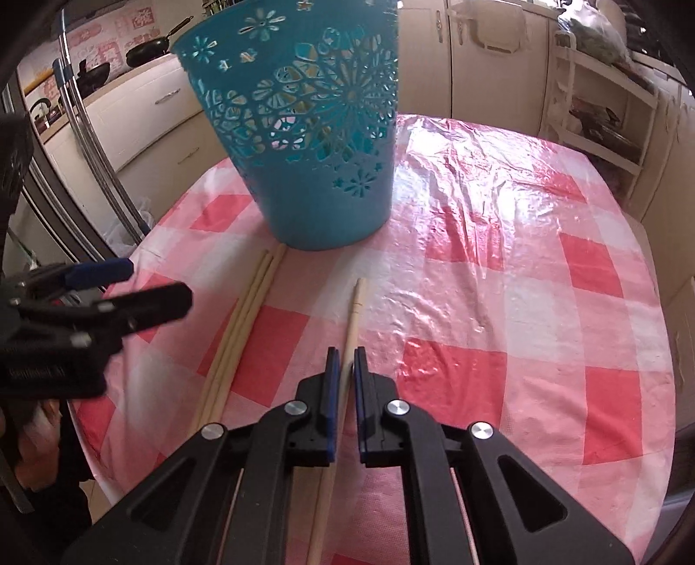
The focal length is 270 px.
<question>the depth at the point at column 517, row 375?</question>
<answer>11.0 cm</answer>
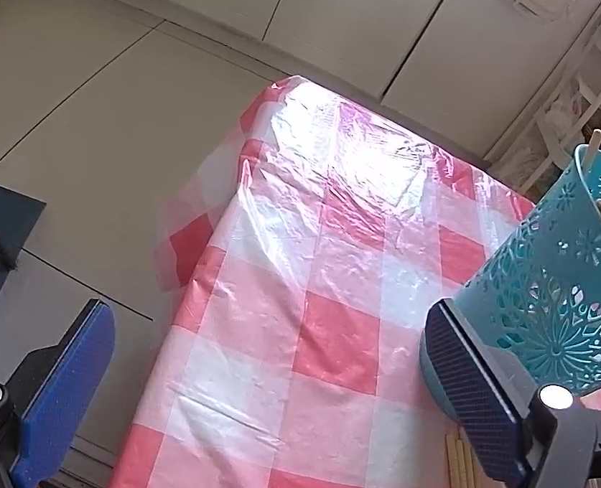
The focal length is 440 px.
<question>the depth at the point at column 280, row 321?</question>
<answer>25.3 cm</answer>
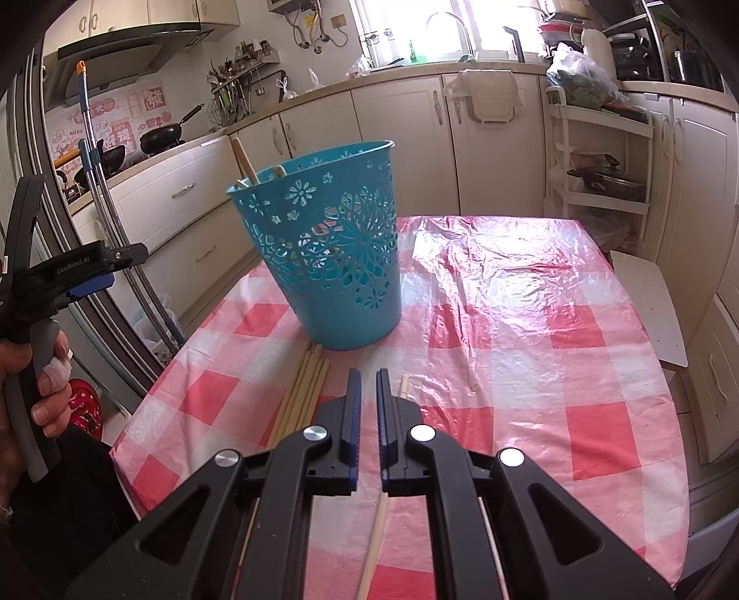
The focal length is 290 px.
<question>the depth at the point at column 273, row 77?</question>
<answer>125.8 cm</answer>
